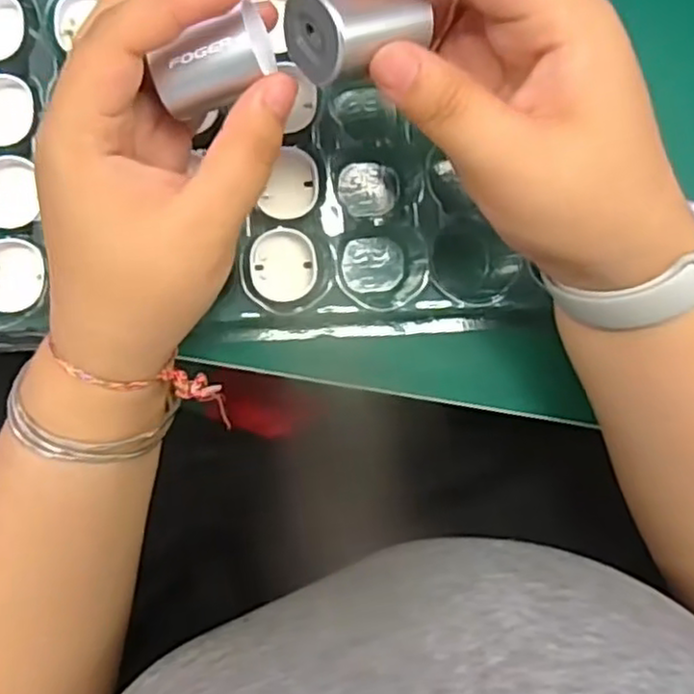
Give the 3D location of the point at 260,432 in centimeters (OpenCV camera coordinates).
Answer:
(-6.5, 5.9, 52.7)

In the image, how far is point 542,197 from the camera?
0.212m

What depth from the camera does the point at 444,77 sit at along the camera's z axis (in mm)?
202

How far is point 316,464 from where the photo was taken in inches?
20.69

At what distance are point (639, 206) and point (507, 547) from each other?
13.0 cm

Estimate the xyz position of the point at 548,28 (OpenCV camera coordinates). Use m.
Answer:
(0.058, -0.094, 0.202)

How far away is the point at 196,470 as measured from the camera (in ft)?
1.663

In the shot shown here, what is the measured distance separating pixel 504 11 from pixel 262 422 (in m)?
0.376

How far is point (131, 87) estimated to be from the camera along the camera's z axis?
0.661 feet

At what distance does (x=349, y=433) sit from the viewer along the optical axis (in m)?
0.523

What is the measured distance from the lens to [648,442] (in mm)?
305

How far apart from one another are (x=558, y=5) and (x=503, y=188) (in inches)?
2.13

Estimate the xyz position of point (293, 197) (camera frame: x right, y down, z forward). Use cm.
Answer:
(-2.4, -6.6, 30.3)

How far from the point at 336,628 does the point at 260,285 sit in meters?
0.136

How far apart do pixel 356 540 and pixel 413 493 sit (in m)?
0.051

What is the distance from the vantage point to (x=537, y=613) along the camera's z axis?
24.2 cm

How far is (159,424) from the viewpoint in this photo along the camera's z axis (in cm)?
27.0
